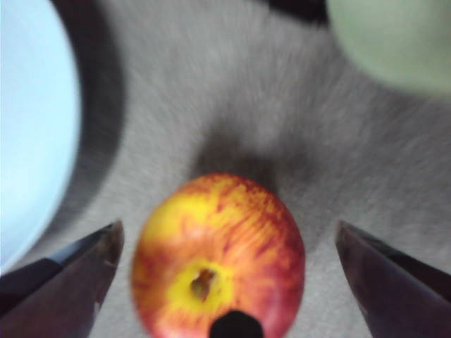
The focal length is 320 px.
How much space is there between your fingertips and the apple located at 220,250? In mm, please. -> 28 mm
